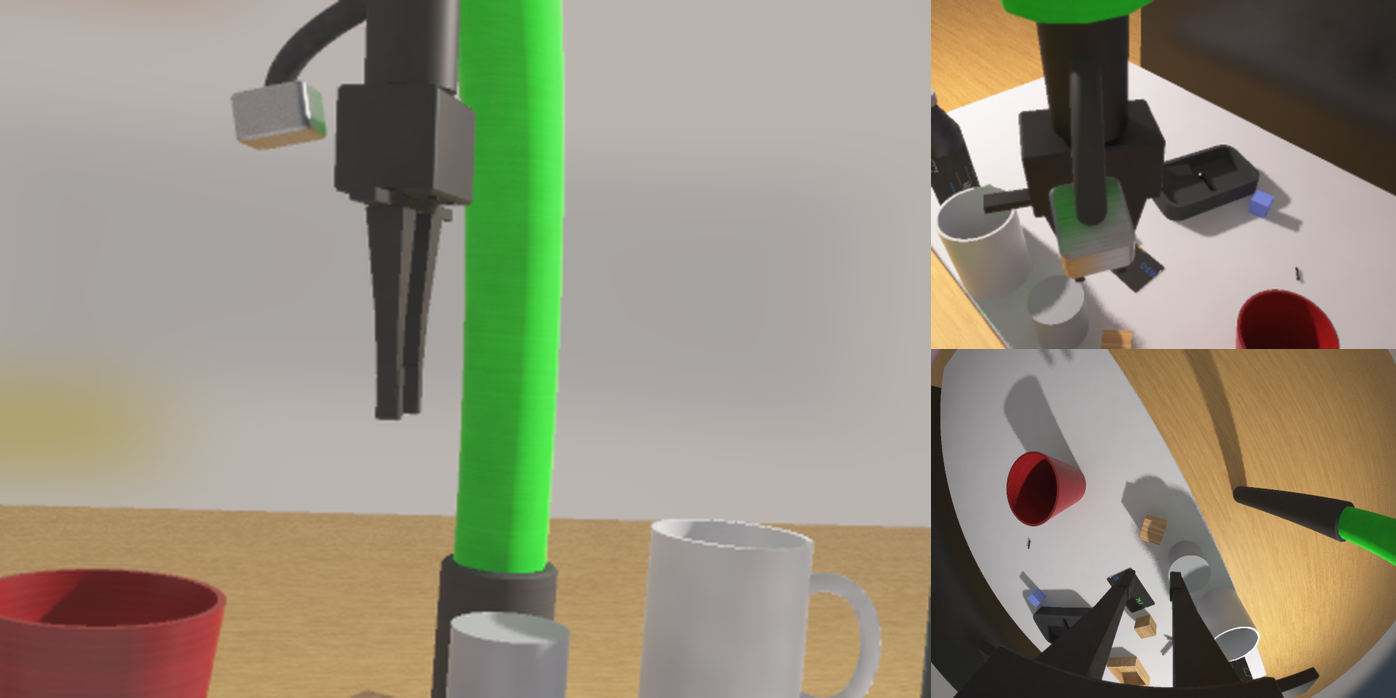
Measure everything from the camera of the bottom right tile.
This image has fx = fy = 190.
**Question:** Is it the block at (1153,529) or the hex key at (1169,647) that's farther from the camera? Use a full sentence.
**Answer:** Comparing the block at (1153,529) with the hex key at (1169,647), the object at greater depth is the hex key.

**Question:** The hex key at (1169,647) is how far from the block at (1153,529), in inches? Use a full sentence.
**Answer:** Going straight from the block at (1153,529) to the hex key at (1169,647) covers 10.8 in.

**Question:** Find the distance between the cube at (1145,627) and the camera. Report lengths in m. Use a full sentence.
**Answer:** From the viewpoint of this photo, the cube at (1145,627) is 0.304 m away.

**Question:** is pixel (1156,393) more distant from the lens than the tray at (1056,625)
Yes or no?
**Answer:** Yes.

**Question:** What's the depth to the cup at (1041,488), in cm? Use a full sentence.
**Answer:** The estimated depth of the cup at (1041,488) from the camera is 24.7 cm.

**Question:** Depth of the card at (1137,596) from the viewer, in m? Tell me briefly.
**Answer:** The card at (1137,596) sits 0.323 m from the camera.

